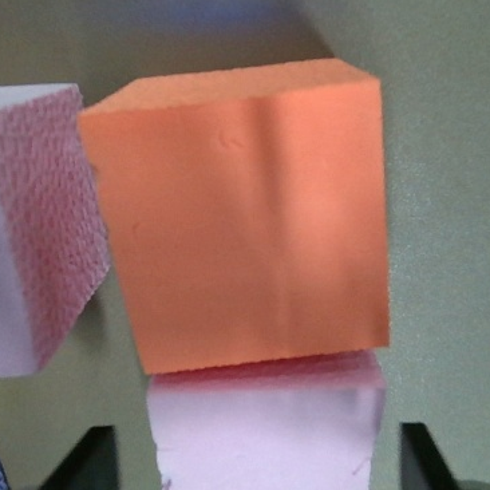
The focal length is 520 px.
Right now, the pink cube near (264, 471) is 3.3 centimeters from the gripper tips.
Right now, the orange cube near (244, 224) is 8.5 centimeters from the gripper tips.
